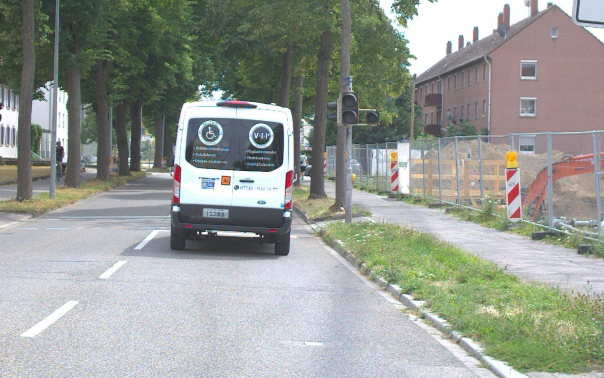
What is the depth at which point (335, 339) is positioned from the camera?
12.5m

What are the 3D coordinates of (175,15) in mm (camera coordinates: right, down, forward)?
(-6008, -8188, 66843)

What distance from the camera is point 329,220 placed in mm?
35659

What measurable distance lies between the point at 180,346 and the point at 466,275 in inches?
320

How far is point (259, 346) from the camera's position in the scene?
38.6ft

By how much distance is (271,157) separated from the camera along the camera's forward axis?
22210mm

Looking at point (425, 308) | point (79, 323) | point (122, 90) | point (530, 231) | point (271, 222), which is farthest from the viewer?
point (122, 90)

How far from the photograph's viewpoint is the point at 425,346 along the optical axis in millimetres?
12218

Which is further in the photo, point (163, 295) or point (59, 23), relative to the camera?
point (59, 23)

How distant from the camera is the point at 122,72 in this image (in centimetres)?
6329

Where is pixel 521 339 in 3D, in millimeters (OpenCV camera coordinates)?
(1789, 1212, 11512)

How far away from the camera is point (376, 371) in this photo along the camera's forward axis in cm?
1068

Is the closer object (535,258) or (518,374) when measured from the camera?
(518,374)

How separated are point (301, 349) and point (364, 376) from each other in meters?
1.52

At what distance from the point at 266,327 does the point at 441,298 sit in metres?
3.16

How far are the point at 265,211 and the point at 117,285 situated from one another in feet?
17.7

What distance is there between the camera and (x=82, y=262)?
2089 cm

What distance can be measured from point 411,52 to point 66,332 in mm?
33734

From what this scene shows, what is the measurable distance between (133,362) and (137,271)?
29.0 feet

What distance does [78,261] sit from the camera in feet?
68.2

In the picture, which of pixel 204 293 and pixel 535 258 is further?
pixel 535 258

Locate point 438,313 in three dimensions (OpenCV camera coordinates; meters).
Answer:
(1.45, 1.31, 15.02)

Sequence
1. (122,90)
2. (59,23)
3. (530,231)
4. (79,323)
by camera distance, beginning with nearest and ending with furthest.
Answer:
(79,323) < (530,231) < (59,23) < (122,90)
